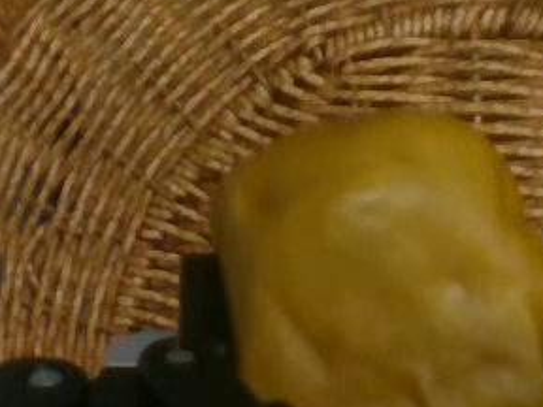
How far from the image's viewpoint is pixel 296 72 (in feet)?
0.95

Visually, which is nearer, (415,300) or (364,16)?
(415,300)

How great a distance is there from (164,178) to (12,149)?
40 millimetres

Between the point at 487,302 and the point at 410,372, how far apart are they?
1.3 centimetres

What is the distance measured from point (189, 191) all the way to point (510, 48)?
8.7cm

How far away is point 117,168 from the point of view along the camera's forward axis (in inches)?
11.33

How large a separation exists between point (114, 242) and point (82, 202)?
0.043 feet

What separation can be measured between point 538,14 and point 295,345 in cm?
15.8

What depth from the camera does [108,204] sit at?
11.35 inches

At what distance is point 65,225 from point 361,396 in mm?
151

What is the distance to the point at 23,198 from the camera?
279 millimetres

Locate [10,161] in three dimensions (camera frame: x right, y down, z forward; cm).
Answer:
(-6.4, -1.0, 27.6)

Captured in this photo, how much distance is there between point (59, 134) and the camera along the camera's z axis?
28.1 centimetres

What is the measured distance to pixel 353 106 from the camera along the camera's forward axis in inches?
11.35

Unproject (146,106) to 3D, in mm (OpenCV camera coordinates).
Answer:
(-32, -25, 286)

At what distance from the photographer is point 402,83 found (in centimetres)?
28.7

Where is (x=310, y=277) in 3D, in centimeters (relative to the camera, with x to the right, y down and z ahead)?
(0.5, 1.0, 15.2)

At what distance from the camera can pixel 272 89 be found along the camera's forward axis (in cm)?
29.2

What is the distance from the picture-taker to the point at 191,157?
292mm

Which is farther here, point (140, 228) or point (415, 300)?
point (140, 228)
